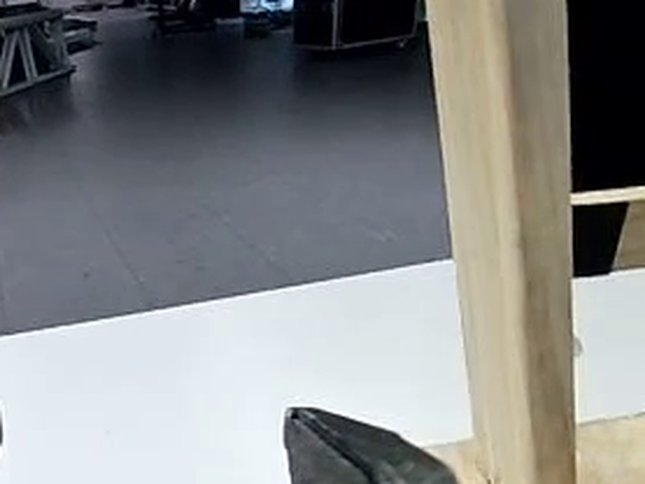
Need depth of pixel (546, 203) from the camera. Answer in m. It's 0.238 m away.
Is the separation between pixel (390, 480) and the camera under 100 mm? Yes
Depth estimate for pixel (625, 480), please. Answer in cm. 33.1 cm.
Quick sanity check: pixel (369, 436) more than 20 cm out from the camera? No
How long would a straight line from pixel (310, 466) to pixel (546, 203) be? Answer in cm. The distance is about 17.1 cm.
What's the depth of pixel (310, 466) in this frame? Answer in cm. Roughly 8.4 cm from the viewpoint.
